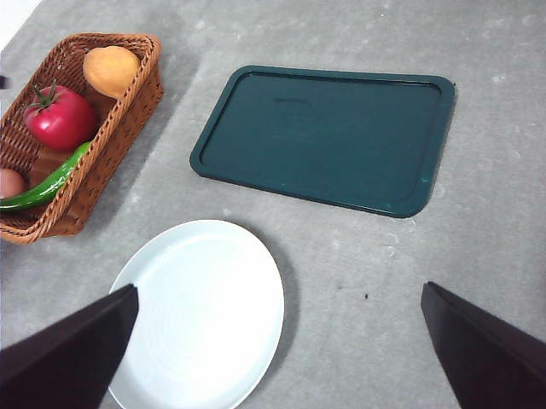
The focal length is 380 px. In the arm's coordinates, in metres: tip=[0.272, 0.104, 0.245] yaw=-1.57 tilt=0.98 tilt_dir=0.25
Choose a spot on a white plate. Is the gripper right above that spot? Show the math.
White plate: at (201, 347)
Spot straight below the gripper: (376, 386)
Offset right in the image: about -0.148 m
Offset up in the image: about 0.036 m
Image right, in the arm's axes = (cos(yaw), sin(yaw)) = (cos(-1.57), sin(-1.57)) = (0.001, -1.000)
Image up, in the arm's axes = (-sin(yaw), cos(yaw)) = (1.000, 0.001)
Move = offset right * image right + offset up * image up = -0.148 * (0.001, -1.000) + 0.036 * (1.000, 0.001) = (0.036, 0.148) m
New position = tip + move = (0.272, 0.104) + (0.036, 0.148) = (0.308, 0.252) m
Length of the move = sqrt(0.036^2 + 0.148^2) = 0.152 m
Lined up (within 0.02 m)? 0.152 >= 0.02, so no
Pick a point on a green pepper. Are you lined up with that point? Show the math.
Green pepper: at (43, 193)
Spot straight below the gripper: (376, 386)
Offset right in the image: about -0.346 m
Offset up in the image: about 0.208 m
Image right, in the arm's axes = (cos(yaw), sin(yaw)) = (cos(-1.57), sin(-1.57)) = (0.001, -1.000)
Image up, in the arm's axes = (-sin(yaw), cos(yaw)) = (1.000, 0.001)
Move = offset right * image right + offset up * image up = -0.346 * (0.001, -1.000) + 0.208 * (1.000, 0.001) = (0.208, 0.346) m
New position = tip + move = (0.272, 0.104) + (0.208, 0.346) = (0.480, 0.450) m
Length of the move = sqrt(0.208^2 + 0.346^2) = 0.404 m
Lined up (within 0.02 m)? 0.404 >= 0.02, so no
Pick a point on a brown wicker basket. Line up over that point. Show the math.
Brown wicker basket: at (124, 117)
Spot straight below the gripper: (376, 386)
Offset right in the image: about -0.249 m
Offset up in the image: about 0.293 m
Image right, in the arm's axes = (cos(yaw), sin(yaw)) = (cos(-1.57), sin(-1.57)) = (0.001, -1.000)
Image up, in the arm's axes = (-sin(yaw), cos(yaw)) = (1.000, 0.001)
Move = offset right * image right + offset up * image up = -0.249 * (0.001, -1.000) + 0.293 * (1.000, 0.001) = (0.293, 0.249) m
New position = tip + move = (0.272, 0.104) + (0.293, 0.249) = (0.565, 0.353) m
Length of the move = sqrt(0.293^2 + 0.249^2) = 0.385 m
Already lined up (within 0.02 m)? 0.385 >= 0.02, so no
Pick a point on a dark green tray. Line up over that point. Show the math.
Dark green tray: at (347, 140)
Spot straight below the gripper: (376, 386)
Offset right in the image: about 0.003 m
Offset up in the image: about 0.230 m
Image right, in the arm's axes = (cos(yaw), sin(yaw)) = (cos(-1.57), sin(-1.57)) = (0.001, -1.000)
Image up, in the arm's axes = (-sin(yaw), cos(yaw)) = (1.000, 0.001)
Move = offset right * image right + offset up * image up = 0.003 * (0.001, -1.000) + 0.230 * (1.000, 0.001) = (0.230, -0.003) m
New position = tip + move = (0.272, 0.104) + (0.230, -0.003) = (0.502, 0.101) m
Length of the move = sqrt(0.230^2 + (-0.003)^2) = 0.230 m
Already lined up (within 0.02 m)? 0.230 >= 0.02, so no
